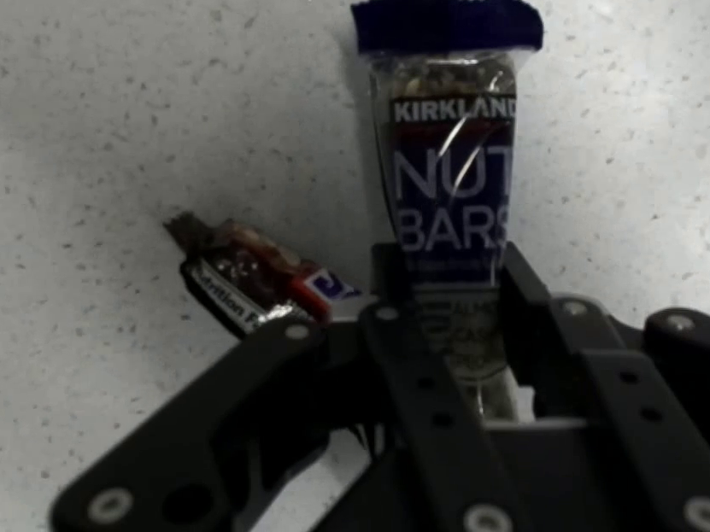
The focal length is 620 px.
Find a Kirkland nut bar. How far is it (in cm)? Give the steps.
Pixel: (255, 283)
Edges: (227, 327), (275, 242)
Size in pixels = sqrt((275 - 227)^2 + (327 - 242)^2) = 98 px
Physical size: about 2.7 cm
Depth = focal length * physical size / size in pixels = 620 * 2.7 / 98 = 17.1 cm
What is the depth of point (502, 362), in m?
0.151
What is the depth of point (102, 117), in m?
0.191
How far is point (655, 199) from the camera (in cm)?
18.2
